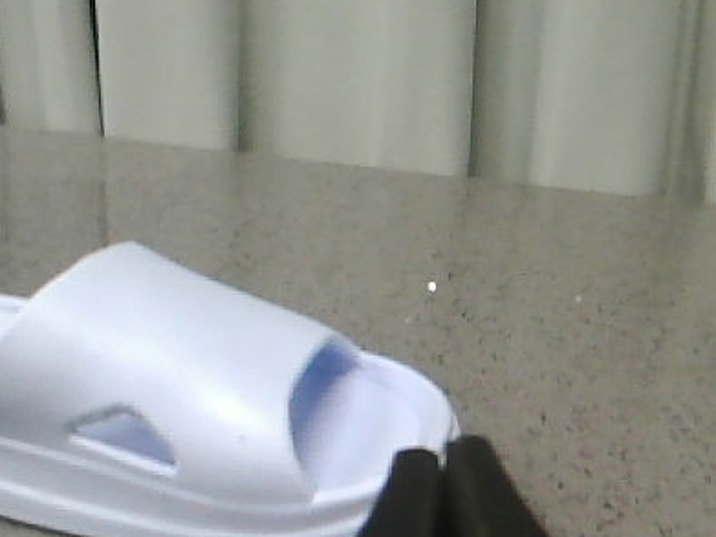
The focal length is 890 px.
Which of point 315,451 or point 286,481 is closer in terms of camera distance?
point 286,481

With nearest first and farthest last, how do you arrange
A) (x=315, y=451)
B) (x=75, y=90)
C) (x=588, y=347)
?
(x=315, y=451) → (x=588, y=347) → (x=75, y=90)

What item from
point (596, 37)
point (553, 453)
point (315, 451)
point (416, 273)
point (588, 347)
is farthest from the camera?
point (596, 37)

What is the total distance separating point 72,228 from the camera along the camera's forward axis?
493mm

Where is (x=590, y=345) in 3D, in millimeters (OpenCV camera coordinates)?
(103, 34, 391)

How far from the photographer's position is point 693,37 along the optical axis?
1.910ft

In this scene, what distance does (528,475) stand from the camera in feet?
0.97

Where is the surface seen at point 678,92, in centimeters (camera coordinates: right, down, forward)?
(21.7, -11.9, 59.2)

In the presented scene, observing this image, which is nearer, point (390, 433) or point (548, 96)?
point (390, 433)

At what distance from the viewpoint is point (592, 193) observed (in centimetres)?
61.5

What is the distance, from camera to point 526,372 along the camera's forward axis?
1.196 ft

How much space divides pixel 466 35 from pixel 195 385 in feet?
1.33

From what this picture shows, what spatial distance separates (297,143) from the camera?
0.66 metres

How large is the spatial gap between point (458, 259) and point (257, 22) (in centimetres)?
25.3

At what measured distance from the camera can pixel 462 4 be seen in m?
0.59

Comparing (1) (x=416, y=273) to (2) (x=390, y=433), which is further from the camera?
(1) (x=416, y=273)

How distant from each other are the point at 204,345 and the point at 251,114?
0.41m

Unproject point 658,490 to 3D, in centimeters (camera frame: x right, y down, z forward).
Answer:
(10.0, 7.4, 29.2)

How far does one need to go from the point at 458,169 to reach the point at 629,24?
0.489 ft

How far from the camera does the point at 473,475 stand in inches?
3.96

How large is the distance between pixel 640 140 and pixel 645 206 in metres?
0.04

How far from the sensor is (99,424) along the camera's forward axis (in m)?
0.27

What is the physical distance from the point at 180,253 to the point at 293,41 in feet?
0.74
